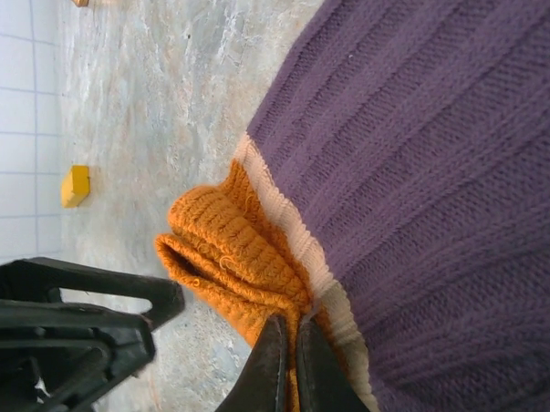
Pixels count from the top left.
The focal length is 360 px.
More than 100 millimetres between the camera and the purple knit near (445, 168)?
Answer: No
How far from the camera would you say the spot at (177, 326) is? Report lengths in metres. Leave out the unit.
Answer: 0.194
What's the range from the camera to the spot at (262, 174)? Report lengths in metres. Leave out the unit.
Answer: 0.105
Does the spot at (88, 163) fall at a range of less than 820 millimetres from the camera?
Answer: Yes
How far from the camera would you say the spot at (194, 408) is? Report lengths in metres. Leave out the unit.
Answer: 0.180
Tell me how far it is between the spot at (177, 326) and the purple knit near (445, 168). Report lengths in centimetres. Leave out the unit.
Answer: 17.1
